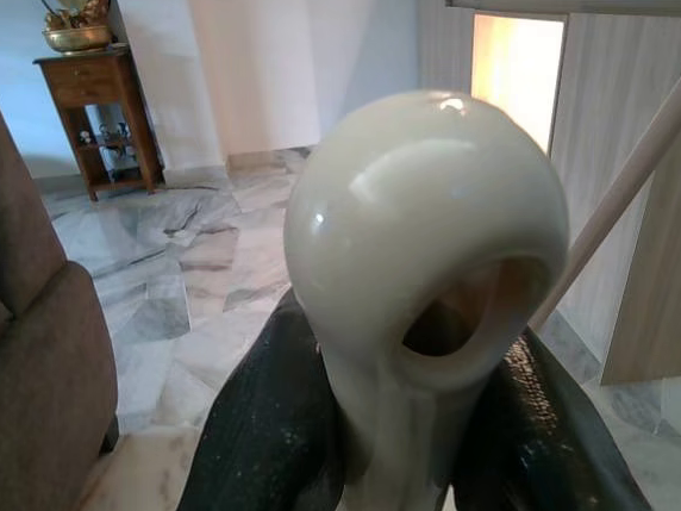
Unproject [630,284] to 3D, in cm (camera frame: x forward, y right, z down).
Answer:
(101.2, 61.7, 6.1)

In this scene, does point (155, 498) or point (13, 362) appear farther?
point (155, 498)

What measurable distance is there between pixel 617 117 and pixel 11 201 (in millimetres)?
1166

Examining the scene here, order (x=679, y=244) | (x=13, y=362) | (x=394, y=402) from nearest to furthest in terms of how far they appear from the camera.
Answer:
(x=394, y=402) → (x=13, y=362) → (x=679, y=244)

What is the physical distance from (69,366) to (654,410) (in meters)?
1.216

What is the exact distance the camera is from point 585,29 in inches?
43.22

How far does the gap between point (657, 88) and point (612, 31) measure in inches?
7.81

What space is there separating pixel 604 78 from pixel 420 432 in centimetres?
120.0

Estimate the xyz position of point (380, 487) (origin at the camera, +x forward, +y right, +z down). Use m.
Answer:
(0.072, 0.006, 0.035)

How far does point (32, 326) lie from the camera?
81.2 cm

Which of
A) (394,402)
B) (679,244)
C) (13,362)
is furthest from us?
(679,244)

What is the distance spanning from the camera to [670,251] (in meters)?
0.983

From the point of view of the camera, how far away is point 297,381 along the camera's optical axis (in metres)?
0.063

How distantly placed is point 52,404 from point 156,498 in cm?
32.3

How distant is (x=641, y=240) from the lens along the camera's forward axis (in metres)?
0.966

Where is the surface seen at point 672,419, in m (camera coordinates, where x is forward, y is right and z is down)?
(1.041, 0.732, 0.363)

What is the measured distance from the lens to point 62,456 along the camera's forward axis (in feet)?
2.745

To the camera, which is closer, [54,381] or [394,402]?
[394,402]

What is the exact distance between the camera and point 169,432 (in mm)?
1151

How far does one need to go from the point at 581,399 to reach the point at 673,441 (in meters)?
1.183

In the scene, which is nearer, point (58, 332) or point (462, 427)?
point (462, 427)

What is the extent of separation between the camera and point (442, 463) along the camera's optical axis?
6.9 cm

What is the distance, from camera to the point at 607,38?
101.7cm
